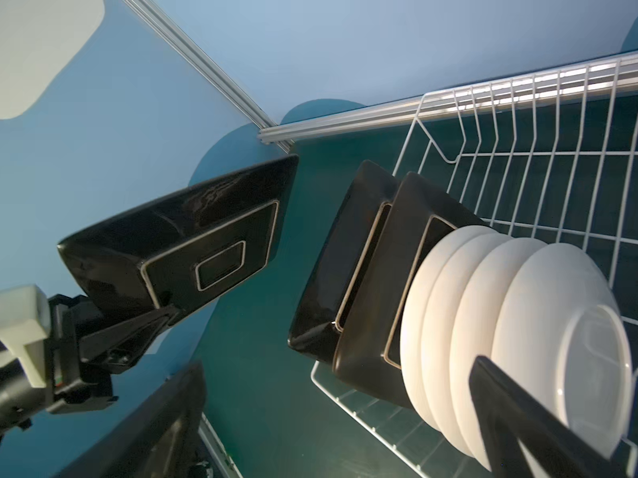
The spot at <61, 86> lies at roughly 55.0 centimeters from the camera.
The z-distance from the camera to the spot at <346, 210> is 29.5 centimeters.
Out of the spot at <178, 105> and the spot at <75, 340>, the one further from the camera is the spot at <178, 105>.
